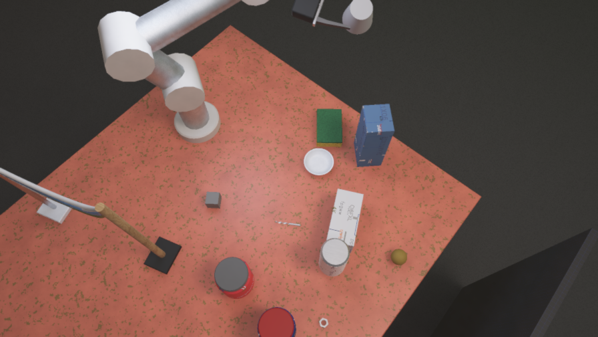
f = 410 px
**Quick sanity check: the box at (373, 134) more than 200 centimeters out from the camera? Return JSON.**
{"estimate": false}

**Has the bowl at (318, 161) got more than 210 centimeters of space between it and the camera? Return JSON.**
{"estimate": false}

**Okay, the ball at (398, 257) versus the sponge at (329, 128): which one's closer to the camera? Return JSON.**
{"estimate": "ball"}

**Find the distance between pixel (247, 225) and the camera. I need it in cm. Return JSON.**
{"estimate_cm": 107.7}

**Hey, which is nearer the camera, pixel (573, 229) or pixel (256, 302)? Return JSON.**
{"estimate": "pixel (256, 302)"}

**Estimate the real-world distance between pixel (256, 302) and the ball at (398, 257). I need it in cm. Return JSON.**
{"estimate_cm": 36.3}

